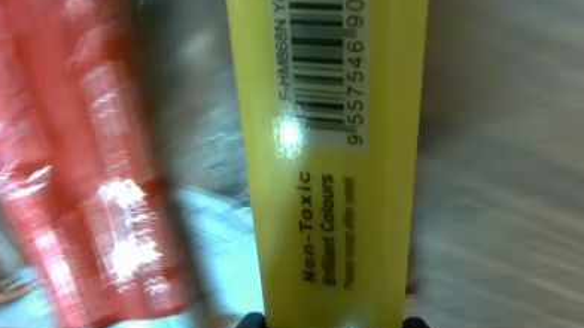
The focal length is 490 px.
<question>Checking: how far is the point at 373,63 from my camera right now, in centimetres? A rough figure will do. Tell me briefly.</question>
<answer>The distance from the camera to the point at 373,63 is 7 centimetres.</answer>
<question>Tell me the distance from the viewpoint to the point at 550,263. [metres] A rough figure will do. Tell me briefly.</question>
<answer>The point at 550,263 is at a depth of 0.12 metres.</answer>
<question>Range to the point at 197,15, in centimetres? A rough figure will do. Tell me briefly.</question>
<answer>The point at 197,15 is at a depth of 12 centimetres.</answer>
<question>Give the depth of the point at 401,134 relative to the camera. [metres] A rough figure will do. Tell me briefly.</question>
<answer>In this image, the depth of the point at 401,134 is roughly 0.07 metres.</answer>
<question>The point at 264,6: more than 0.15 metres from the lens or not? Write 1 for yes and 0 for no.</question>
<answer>0</answer>
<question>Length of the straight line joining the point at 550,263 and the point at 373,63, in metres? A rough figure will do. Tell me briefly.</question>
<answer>The distance from the point at 550,263 to the point at 373,63 is 0.09 metres.</answer>
